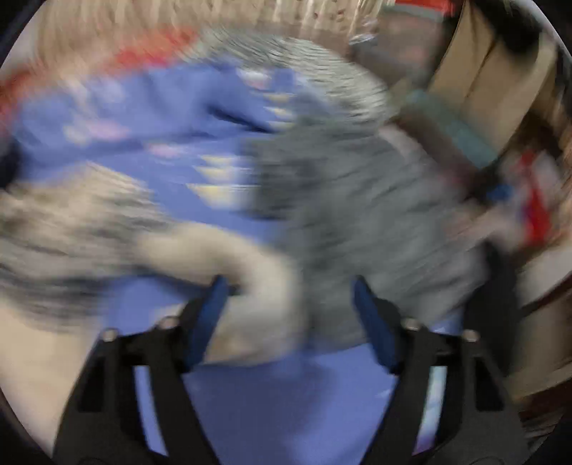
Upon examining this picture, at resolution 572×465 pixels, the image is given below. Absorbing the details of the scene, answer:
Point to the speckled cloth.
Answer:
(72, 229)

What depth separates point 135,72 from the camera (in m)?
0.40

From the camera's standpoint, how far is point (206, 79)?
0.41m

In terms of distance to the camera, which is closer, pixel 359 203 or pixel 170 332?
pixel 170 332

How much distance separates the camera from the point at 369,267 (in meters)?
0.19

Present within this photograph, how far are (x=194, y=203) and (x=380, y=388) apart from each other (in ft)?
1.12

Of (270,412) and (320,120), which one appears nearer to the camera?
(270,412)

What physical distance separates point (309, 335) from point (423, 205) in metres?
0.18

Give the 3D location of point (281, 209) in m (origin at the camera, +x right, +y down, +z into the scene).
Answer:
(-0.010, -0.024, 0.302)

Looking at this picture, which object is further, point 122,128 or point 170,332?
point 122,128

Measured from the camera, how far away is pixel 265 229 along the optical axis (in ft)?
0.96

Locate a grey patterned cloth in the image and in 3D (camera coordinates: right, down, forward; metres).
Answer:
(358,193), at (0.079, -0.039, 0.244)

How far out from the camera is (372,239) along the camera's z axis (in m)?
0.21

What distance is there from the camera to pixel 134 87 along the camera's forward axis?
38.8cm

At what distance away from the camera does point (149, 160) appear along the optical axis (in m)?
0.38

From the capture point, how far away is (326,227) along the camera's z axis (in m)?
0.23

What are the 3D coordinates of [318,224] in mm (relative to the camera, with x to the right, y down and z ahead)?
(32, -3, 242)

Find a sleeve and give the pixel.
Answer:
[257,286]

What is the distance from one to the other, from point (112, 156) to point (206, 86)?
280 millimetres

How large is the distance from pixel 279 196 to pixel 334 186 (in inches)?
3.53
